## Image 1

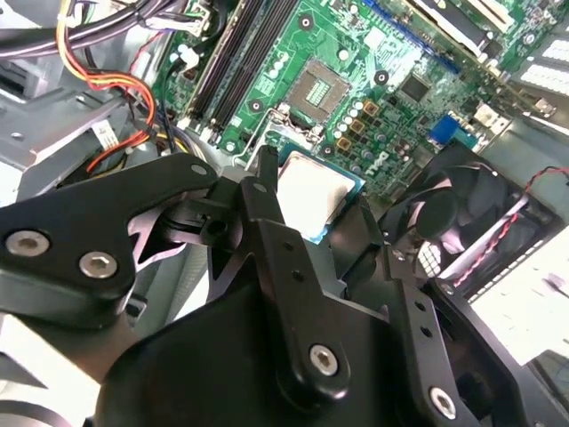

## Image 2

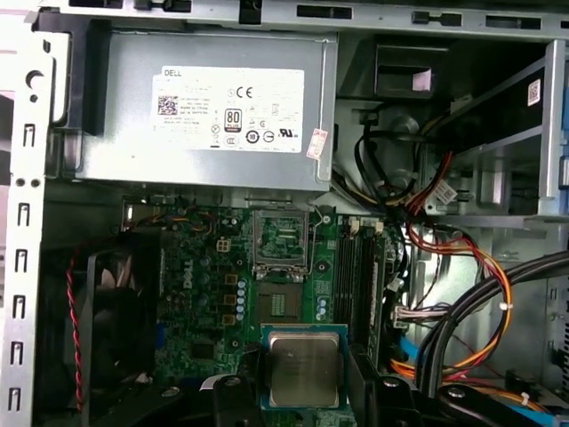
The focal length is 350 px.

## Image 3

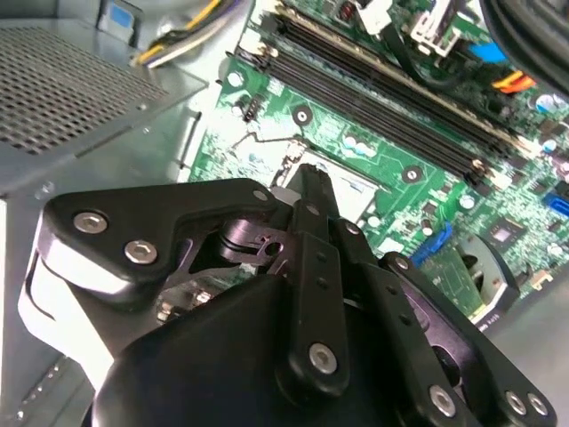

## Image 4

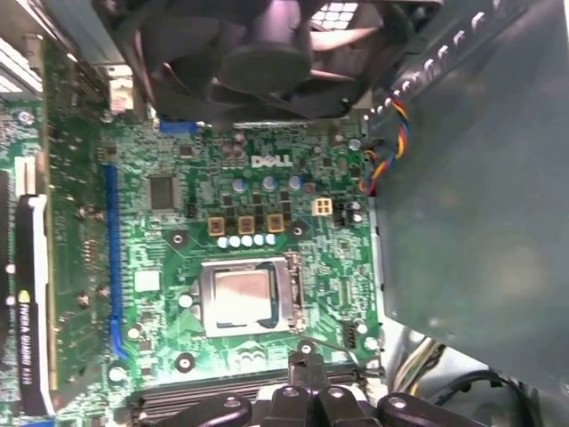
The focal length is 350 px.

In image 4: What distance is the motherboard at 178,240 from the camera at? Looks like 8.6 inches.
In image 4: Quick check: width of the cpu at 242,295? I'd put it at 2.1 inches.
